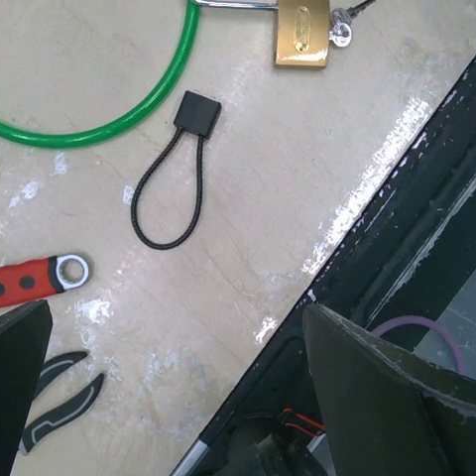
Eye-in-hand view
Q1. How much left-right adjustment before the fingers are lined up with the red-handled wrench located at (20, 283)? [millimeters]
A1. 148 to the left

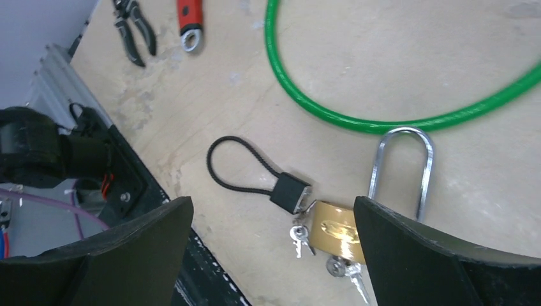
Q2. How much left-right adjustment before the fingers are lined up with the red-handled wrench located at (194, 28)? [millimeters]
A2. 102 to the left

